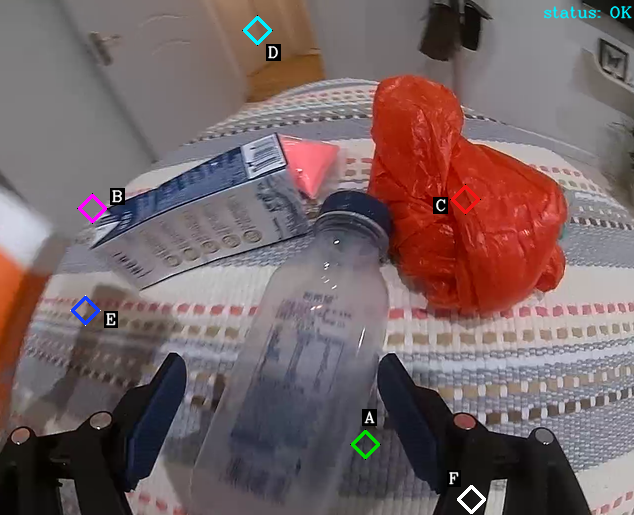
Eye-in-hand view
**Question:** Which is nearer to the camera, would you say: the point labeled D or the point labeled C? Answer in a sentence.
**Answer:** Of the two, the point labeled D and the point labeled C, the one nearest the camera is the point labeled C.

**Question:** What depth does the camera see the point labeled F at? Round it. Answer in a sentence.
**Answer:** The range from the camera to the point labeled F is 5 centimeters.

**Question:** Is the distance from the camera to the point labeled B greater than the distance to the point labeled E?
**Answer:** yes

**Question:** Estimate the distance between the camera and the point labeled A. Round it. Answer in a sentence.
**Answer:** The point labeled A lies at roughly 12 centimeters from the camera.

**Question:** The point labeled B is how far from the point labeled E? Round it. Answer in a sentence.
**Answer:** Measured in 3D, the distance from the point labeled E to the point labeled B is 133 centimeters.

